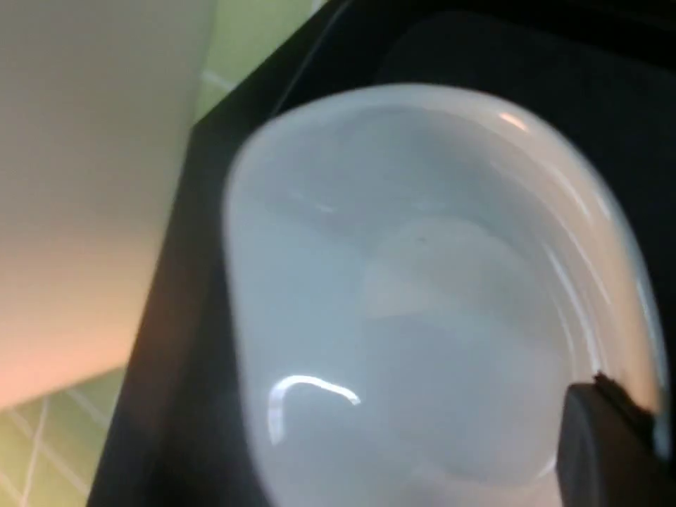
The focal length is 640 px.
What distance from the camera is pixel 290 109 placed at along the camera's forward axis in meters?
0.182

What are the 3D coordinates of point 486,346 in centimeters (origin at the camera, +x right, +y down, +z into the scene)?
(3.7, 2.3, 15.8)

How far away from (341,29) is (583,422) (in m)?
0.121

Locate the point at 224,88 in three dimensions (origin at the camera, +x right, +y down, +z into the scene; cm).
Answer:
(-3.7, -5.5, 21.8)

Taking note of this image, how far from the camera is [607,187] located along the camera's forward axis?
5.08 inches

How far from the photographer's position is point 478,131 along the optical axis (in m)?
0.136

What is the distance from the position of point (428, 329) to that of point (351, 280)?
2.6cm

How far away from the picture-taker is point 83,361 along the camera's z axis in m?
0.252

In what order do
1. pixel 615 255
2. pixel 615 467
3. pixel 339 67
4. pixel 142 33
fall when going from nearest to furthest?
pixel 615 467 → pixel 615 255 → pixel 339 67 → pixel 142 33

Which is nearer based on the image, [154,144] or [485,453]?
[485,453]

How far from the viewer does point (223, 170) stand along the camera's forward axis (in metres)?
0.187

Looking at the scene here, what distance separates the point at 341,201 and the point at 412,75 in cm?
3.9

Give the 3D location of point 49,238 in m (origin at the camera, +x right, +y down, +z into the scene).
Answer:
(-0.093, -0.005, 0.216)

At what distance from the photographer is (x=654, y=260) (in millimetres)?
135

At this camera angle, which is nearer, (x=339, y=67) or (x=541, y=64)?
(x=541, y=64)

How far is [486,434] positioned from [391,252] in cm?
5.3

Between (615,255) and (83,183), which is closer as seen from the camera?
(615,255)

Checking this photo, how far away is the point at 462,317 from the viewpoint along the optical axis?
0.530 feet

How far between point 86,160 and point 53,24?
0.044 metres

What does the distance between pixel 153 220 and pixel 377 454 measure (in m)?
0.128

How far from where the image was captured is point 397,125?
0.147 meters

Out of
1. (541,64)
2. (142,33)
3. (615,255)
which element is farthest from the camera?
(142,33)

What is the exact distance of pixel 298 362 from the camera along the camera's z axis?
0.603ft
